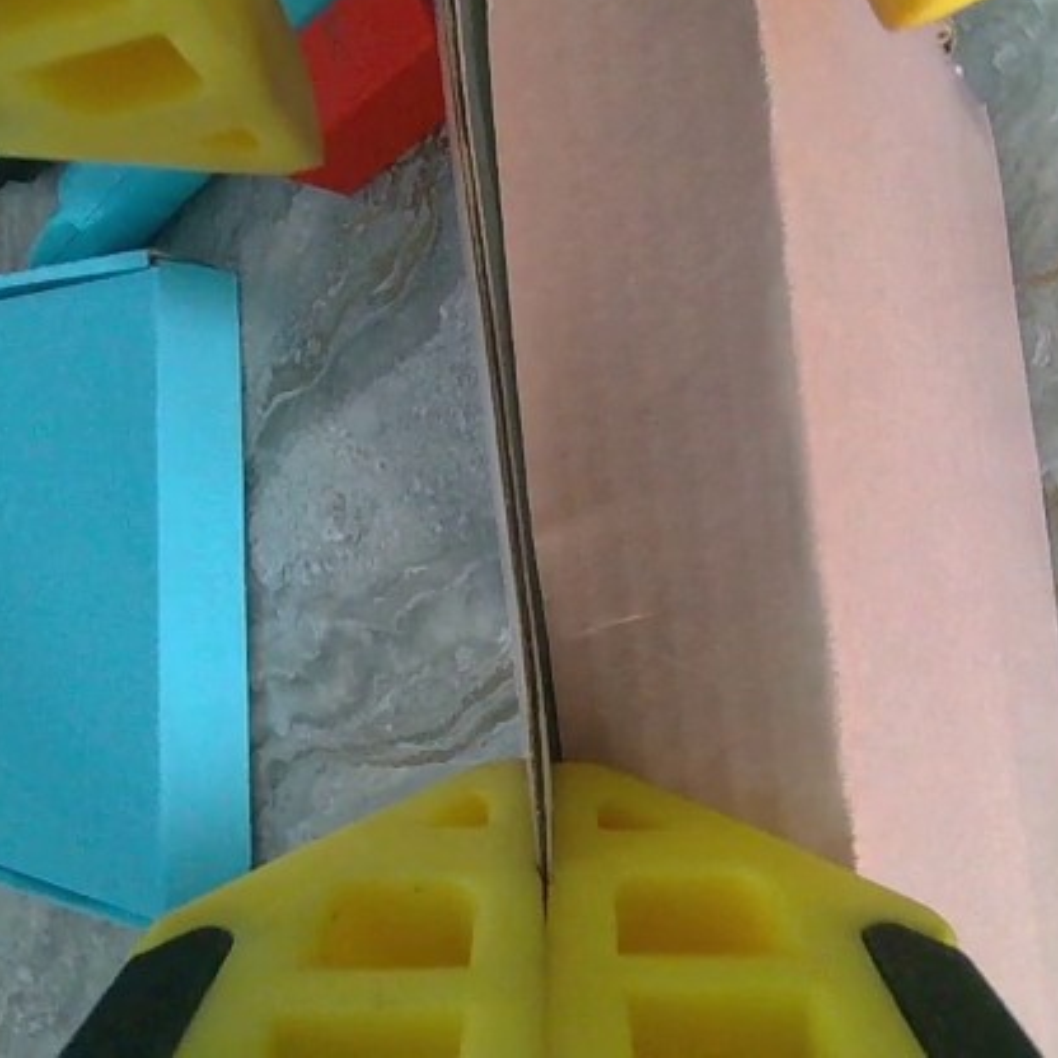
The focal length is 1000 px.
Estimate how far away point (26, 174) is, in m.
0.357
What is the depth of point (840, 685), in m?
0.082
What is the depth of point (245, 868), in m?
0.302
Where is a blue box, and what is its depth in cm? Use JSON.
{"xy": [90, 741], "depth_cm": 30.2}
